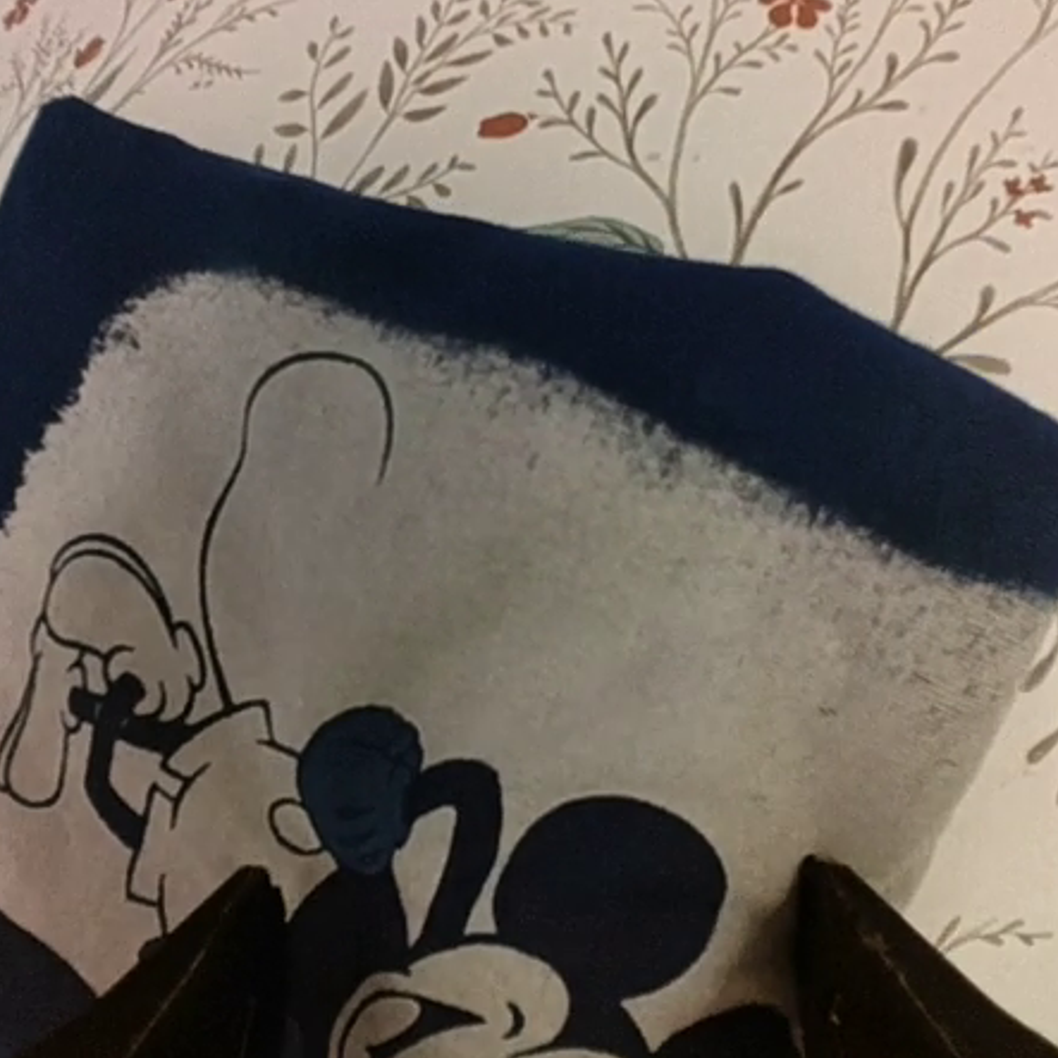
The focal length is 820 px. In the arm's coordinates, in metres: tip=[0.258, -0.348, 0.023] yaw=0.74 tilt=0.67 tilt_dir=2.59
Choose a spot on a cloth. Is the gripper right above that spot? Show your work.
Cloth: at (507, 588)
Spot straight below the gripper: (542, 911)
Error right in the image ≈ -0.005 m
Error up in the image ≈ 0.042 m
Image right, in the arm's axes = (cos(yaw), sin(yaw)) = (cos(0.74), sin(0.74)) = (0.738, 0.674)
Image up, in the arm's axes = (-sin(yaw), cos(yaw)) = (-0.674, 0.738)
Move = error right × image right + error up × image up = -0.005 × (0.738, 0.674) + 0.042 × (-0.674, 0.738) = (-0.032, 0.028) m
Goal = tip + move = (0.258, -0.348) + (-0.032, 0.028) = (0.226, -0.320) m
Distance to move = √((-0.032)² + 0.028²) = 0.043 m
Lined up (within 0.02 m)? 0.043 ≥ 0.02, so no
